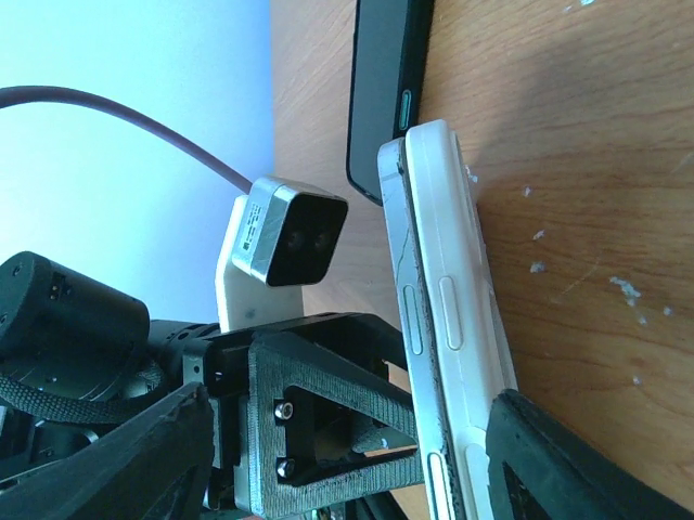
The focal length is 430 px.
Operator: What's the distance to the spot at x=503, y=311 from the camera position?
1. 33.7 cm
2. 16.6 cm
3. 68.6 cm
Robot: 2
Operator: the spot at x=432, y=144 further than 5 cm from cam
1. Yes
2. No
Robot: 1
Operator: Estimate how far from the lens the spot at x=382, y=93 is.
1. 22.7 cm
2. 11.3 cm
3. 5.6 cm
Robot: 1
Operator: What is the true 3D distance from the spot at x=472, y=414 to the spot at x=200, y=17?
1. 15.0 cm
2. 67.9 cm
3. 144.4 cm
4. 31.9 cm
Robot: 2
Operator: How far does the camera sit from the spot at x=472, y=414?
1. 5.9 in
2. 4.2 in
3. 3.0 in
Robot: 2
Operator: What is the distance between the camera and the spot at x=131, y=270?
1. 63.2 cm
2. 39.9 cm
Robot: 1
